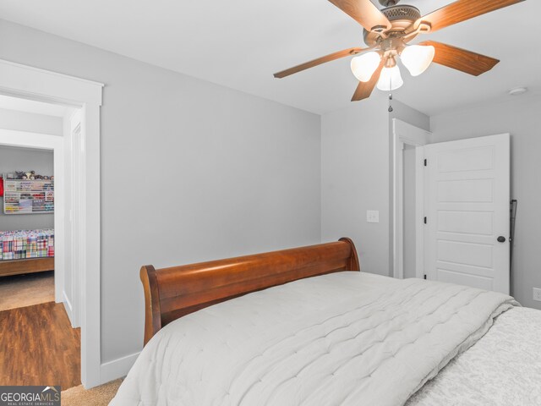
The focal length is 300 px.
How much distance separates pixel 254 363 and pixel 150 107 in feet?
6.81

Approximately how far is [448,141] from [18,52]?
13.3ft

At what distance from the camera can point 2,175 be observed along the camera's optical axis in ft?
18.1

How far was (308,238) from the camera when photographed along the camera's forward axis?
3682mm

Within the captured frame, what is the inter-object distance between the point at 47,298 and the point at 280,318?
3.95 meters

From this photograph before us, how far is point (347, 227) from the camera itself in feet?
11.7

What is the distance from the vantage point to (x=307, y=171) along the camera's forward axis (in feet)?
12.1

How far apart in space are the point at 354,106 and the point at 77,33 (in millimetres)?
2664

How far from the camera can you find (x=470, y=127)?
138 inches

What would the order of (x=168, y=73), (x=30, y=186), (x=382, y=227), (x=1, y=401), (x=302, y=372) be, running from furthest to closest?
1. (x=30, y=186)
2. (x=382, y=227)
3. (x=168, y=73)
4. (x=1, y=401)
5. (x=302, y=372)

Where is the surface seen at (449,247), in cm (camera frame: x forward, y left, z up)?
(349, -206, -51)

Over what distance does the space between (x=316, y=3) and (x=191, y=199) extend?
5.66ft

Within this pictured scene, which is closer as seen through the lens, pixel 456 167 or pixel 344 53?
pixel 344 53

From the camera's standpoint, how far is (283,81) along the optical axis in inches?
109

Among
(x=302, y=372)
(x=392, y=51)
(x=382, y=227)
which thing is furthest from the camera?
(x=382, y=227)

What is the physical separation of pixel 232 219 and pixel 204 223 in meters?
0.31

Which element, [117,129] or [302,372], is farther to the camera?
[117,129]

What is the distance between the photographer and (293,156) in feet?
11.6

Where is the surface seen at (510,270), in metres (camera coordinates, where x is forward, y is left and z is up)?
(3.24, -2.56, -0.72)

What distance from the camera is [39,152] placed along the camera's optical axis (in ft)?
19.4

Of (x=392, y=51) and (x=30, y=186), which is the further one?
(x=30, y=186)

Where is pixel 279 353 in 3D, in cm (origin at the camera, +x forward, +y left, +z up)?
(112, -3, -55)

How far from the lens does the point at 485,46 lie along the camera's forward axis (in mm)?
2133
